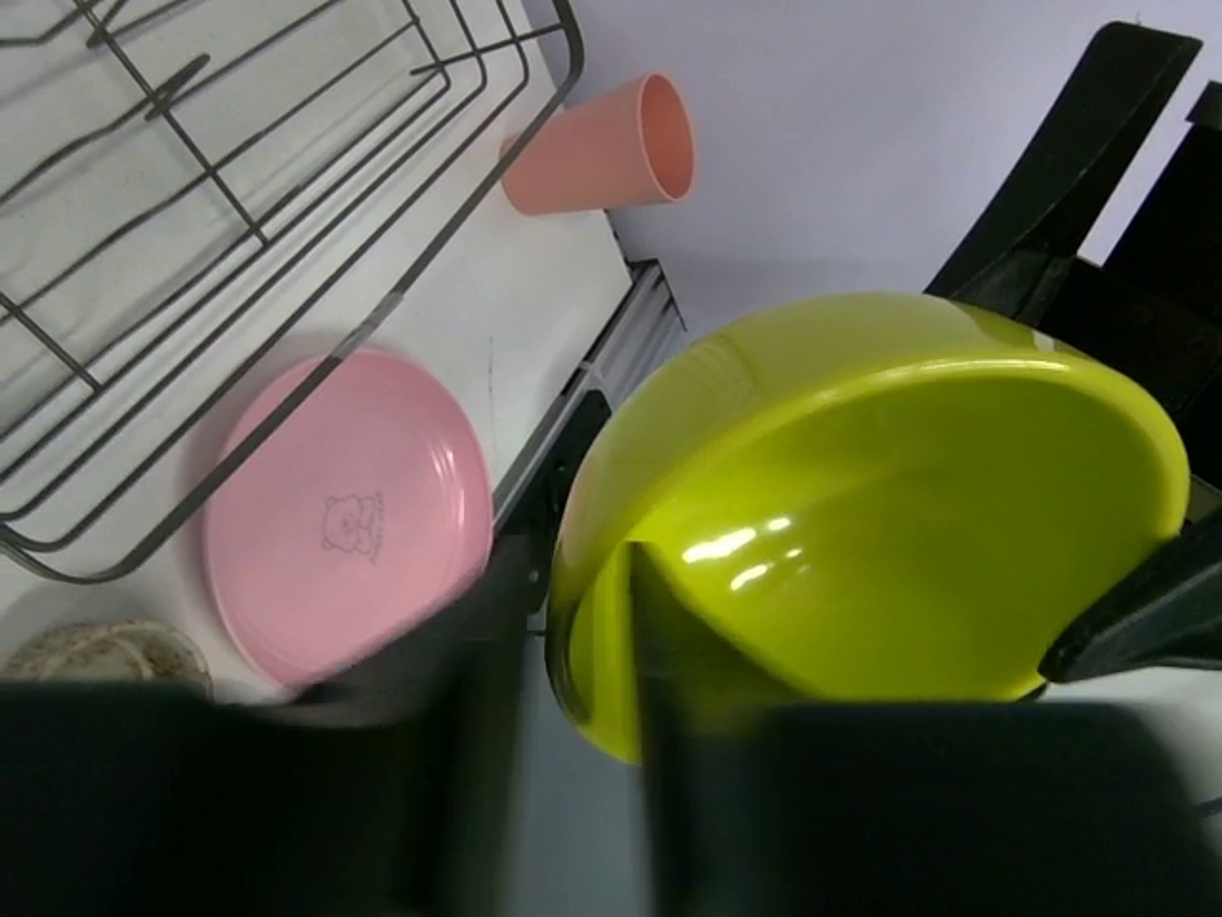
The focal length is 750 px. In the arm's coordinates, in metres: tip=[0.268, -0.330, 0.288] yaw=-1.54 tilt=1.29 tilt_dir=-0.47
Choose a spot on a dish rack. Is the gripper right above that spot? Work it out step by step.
Dish rack: at (218, 167)
Where the gripper would land: (3, 544)
Gap right in the picture ≈ 0.068 m
Gap up in the picture ≈ 0.186 m
Picture right, in the arm's axes = (cos(yaw), sin(yaw)) = (cos(-1.54), sin(-1.54)) = (0.031, -1.000)
Picture up, in the arm's axes = (-sin(yaw), cos(yaw)) = (1.000, 0.031)
Move = gap right × picture right + gap up × picture up = 0.068 × (0.031, -1.000) + 0.186 × (1.000, 0.031) = (0.188, -0.062) m
Target = tip + move = (0.268, -0.330) + (0.188, -0.062) = (0.456, -0.392) m
Length of the move = √(0.188² + (-0.062)²) = 0.198 m
Lined up (within 0.02 m)? 0.198 ≥ 0.02, so no
